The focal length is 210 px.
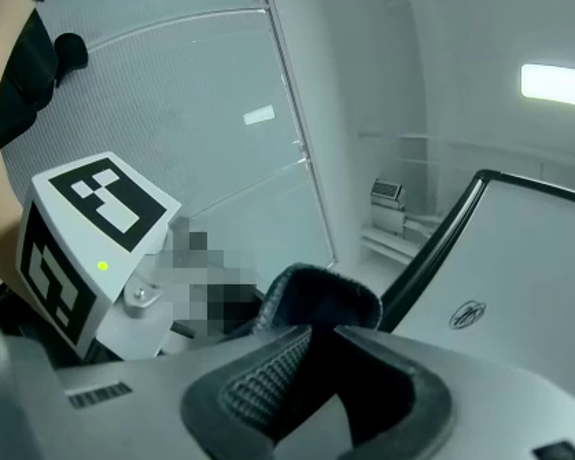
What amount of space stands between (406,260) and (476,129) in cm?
147.6

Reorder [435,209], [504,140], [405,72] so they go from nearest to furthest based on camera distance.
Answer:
[504,140]
[405,72]
[435,209]

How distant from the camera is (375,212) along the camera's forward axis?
227.1cm

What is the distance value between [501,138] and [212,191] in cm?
244.3

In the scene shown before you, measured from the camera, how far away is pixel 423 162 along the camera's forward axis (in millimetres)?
1938

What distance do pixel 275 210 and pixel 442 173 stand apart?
184.1 cm

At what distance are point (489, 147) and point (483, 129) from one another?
6.93 inches

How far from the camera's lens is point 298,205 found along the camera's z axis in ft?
5.746

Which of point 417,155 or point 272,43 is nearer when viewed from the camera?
point 272,43

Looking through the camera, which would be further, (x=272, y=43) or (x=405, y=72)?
(x=405, y=72)

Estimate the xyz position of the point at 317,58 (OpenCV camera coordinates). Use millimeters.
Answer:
(192, -1338, 1328)

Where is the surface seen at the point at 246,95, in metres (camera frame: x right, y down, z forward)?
(-0.295, -0.883, 1.240)

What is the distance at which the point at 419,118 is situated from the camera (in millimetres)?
1839

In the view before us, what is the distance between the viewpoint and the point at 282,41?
3.843ft

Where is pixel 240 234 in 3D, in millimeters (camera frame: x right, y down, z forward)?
(-349, 31, 1558)

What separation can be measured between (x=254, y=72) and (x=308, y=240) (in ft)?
4.714

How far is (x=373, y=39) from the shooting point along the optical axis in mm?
1376

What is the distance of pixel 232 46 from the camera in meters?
1.066

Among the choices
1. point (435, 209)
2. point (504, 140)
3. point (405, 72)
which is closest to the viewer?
point (504, 140)

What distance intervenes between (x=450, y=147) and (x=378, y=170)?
0.817 m

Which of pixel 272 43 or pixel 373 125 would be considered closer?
pixel 272 43

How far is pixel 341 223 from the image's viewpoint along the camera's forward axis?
2.071 metres

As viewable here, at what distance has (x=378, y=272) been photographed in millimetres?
2305
